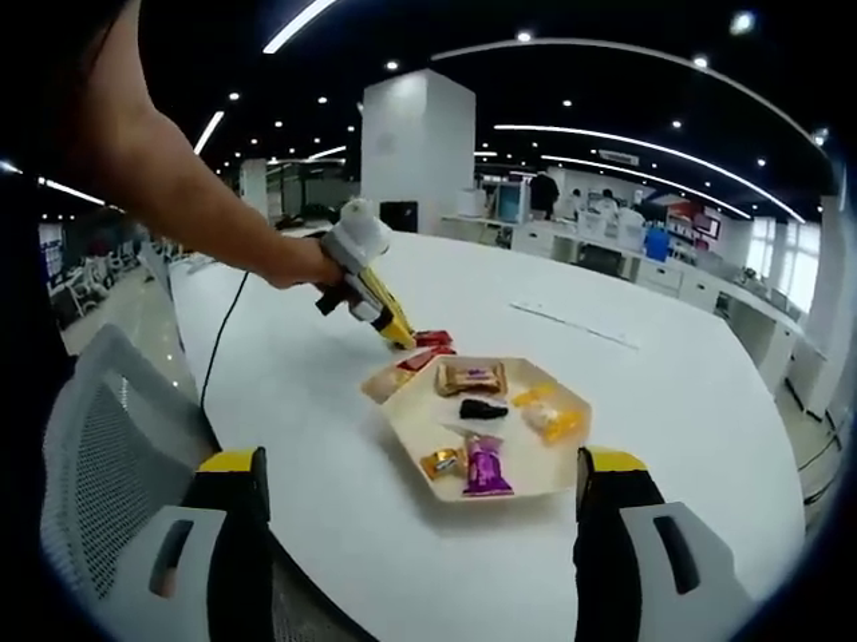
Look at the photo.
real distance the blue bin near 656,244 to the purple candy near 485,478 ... 248.0cm
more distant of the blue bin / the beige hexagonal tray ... The blue bin
